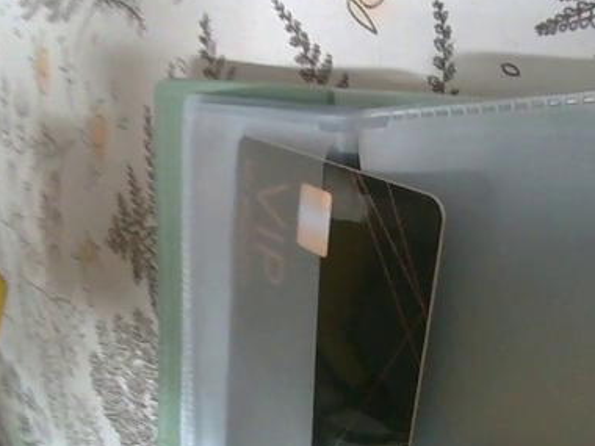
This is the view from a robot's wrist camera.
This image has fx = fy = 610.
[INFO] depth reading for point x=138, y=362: 20 centimeters
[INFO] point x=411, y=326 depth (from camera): 9 centimeters
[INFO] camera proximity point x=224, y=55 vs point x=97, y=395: point x=224, y=55
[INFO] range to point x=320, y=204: 11 centimeters
